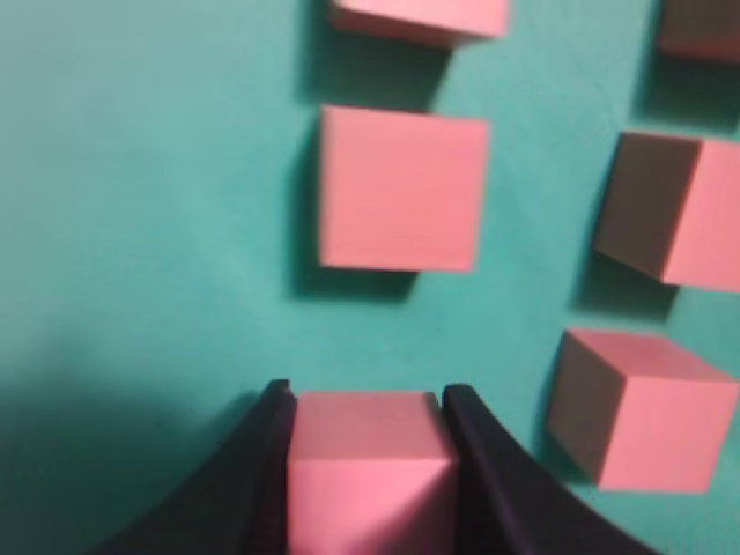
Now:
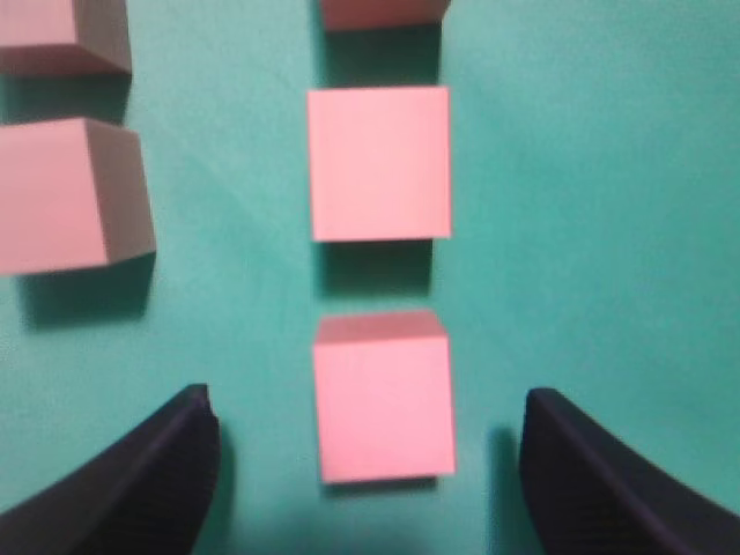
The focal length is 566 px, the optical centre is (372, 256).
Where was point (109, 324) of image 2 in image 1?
[372, 303]
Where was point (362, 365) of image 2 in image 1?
[660, 397]
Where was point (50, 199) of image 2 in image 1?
[427, 197]
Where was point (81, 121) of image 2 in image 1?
[482, 125]
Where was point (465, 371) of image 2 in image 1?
hidden
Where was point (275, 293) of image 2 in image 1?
[533, 299]
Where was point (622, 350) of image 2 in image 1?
out of view
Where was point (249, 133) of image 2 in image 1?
[555, 142]
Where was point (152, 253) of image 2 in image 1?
hidden
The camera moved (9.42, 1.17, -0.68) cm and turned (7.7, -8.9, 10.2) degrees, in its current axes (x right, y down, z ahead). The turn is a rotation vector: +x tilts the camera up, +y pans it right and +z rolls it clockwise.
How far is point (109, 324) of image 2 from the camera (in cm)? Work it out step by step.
Match in image 1: (372, 303)
Lens distortion: small
Without the rotation = (372, 303) rotated by (-7.7, 8.9, -10.2) degrees = (477, 373)
Disparity in x = 477 − 109 = 368 px
Pixels from centre = 477 − 372 = 105 px
Depth = (focal length × move right − pixels from centre × move ahead) ÷ disparity = (566 × 9.42 − 105 × (-0.68)) ÷ 368 = (5331.72 − (-71.4)) ÷ 368 = 5403.12 ÷ 368 = 14.7 cm
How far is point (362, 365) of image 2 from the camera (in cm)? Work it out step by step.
Match in image 1: (660, 397)
Lens distortion: small
Without the rotation = (660, 397) rotated by (-7.7, 8.9, -10.2) degrees = (828, 430)
Disparity in x = 828 − 362 = 466 px
Pixels from centre = 828 − 372 = 456 px
Depth = (focal length × move right − pixels from centre × move ahead) ÷ disparity = (566 × 9.42 − 456 × (-0.68)) ÷ 466 = (5331.72 − (-310.08)) ÷ 466 = 5641.8 ÷ 466 = 12.1 cm
